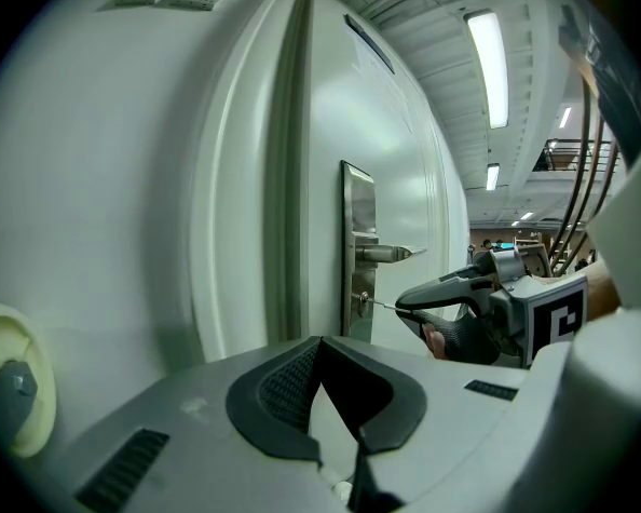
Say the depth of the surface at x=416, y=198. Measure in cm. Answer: The surface at x=416, y=198 lies at roughly 42.6 cm from the camera.
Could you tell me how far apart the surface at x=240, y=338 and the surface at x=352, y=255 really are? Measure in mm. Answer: From the surface at x=240, y=338 to the surface at x=352, y=255 it is 158 mm.
